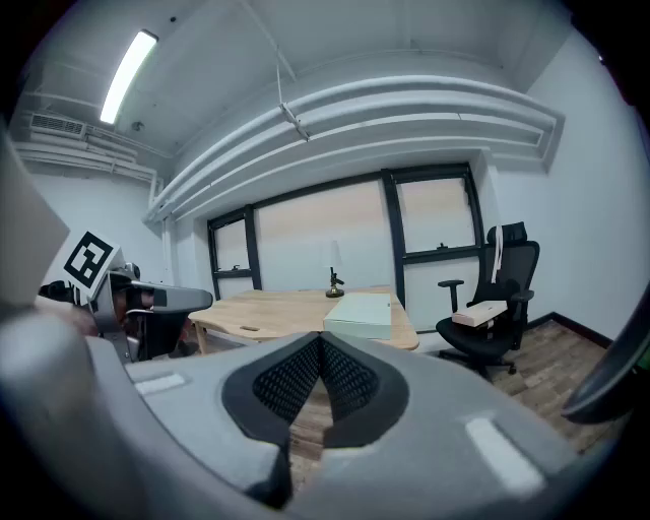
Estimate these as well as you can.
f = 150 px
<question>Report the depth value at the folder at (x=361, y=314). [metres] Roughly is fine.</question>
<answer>Around 0.53 m.</answer>
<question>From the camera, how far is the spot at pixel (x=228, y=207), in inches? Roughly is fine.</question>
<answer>I'd say 68 in.</answer>
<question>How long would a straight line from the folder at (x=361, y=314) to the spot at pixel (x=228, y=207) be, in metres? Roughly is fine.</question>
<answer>Looks like 2.01 m.</answer>
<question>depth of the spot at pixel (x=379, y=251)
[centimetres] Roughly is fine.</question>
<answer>About 142 cm.</answer>
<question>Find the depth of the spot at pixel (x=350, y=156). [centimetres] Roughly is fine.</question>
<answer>Around 113 cm.</answer>
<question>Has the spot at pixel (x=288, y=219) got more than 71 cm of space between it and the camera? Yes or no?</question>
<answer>Yes</answer>
